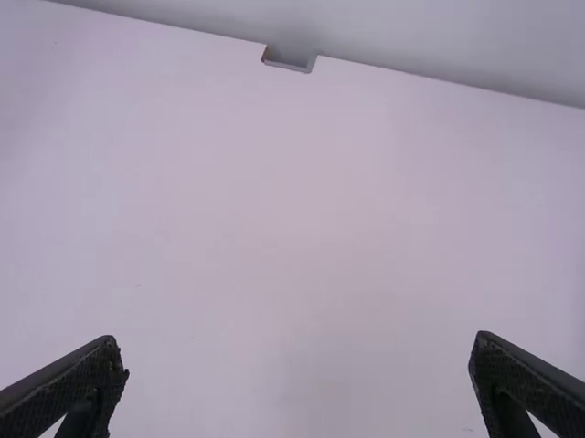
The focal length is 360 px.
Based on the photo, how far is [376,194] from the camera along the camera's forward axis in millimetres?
361

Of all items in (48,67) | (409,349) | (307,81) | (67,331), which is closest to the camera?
(409,349)

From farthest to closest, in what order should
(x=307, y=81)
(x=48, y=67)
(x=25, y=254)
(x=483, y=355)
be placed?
(x=48, y=67) → (x=307, y=81) → (x=25, y=254) → (x=483, y=355)

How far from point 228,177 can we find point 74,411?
1.015ft

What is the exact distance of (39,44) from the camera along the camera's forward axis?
464 millimetres

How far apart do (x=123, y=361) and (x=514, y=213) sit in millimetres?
390

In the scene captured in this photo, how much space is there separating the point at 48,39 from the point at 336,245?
0.46 meters

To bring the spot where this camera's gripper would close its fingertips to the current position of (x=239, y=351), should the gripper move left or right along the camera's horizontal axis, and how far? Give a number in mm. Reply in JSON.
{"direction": "left", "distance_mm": 49}

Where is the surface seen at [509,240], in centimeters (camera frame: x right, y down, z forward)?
(20.4, 1.6, 33.7)

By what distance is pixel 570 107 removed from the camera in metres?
0.39

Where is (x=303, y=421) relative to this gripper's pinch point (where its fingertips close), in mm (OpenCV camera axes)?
(7, 127, 197)

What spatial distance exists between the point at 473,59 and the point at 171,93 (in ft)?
1.14

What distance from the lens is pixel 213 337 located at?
0.32 metres

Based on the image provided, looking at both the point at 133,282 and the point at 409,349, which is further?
the point at 133,282

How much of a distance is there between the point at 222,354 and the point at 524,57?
42.8cm

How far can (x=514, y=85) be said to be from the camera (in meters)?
0.41

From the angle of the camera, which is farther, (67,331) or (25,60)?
(25,60)

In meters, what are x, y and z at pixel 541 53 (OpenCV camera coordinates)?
(0.257, -0.177, 0.368)

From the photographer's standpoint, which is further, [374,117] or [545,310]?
[374,117]

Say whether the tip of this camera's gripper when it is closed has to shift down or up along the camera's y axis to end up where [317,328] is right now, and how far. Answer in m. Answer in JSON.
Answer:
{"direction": "down", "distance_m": 0.058}

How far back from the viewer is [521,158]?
14.50 inches

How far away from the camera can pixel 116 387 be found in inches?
3.69

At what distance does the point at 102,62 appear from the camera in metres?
0.45

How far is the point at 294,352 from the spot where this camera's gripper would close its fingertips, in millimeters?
230

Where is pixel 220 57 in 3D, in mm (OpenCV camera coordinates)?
(-90, -205, 440)

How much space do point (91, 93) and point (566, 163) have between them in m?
0.54

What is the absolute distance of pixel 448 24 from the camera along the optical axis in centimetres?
37.1
